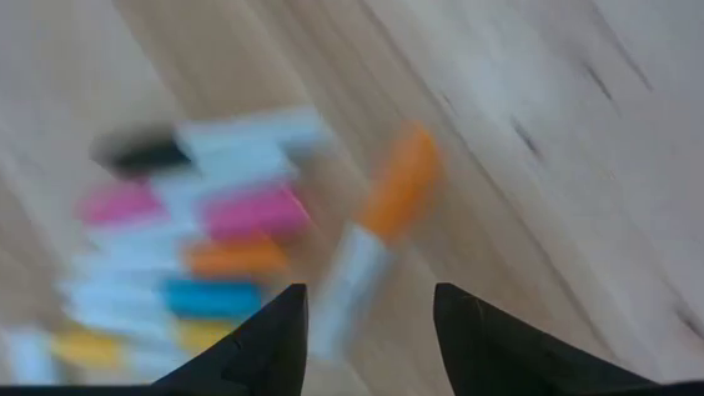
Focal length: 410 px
[request] fingertips—the orange-capped marker located at column 377, row 231 distance, in inches?
[reply] roughly 1.3 inches
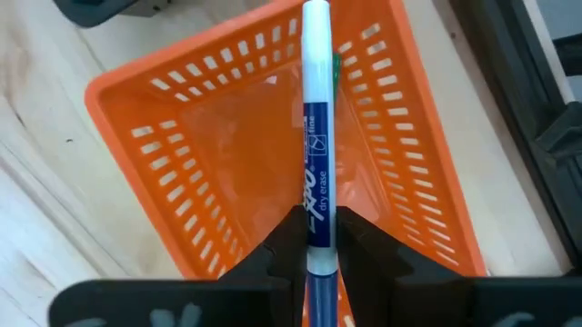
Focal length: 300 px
[request] fingertips—the orange basket located at column 174, row 163 distance, in inches?
[reply] roughly 2.7 inches
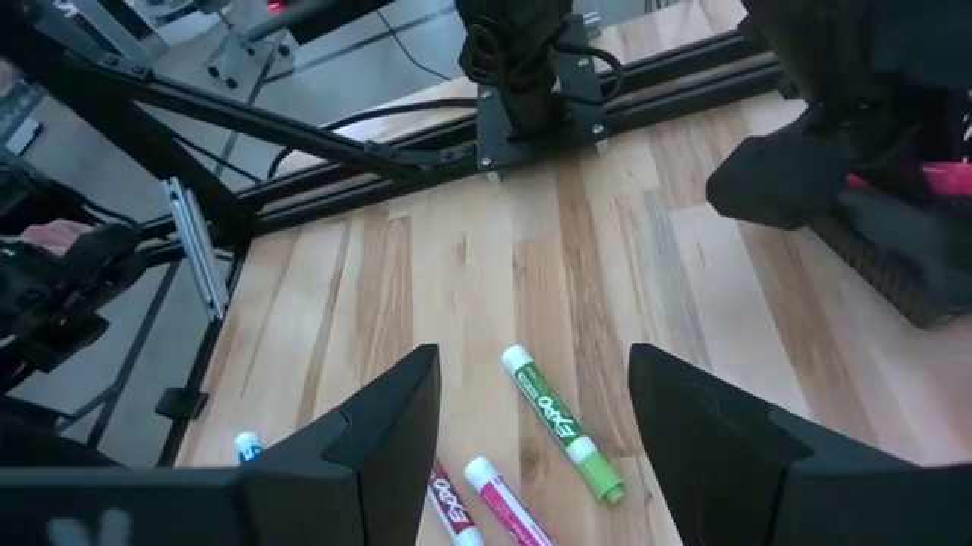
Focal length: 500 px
[request] fingertips—the green marker located at column 562, row 428 distance, in inches?
[reply] roughly 8.6 inches
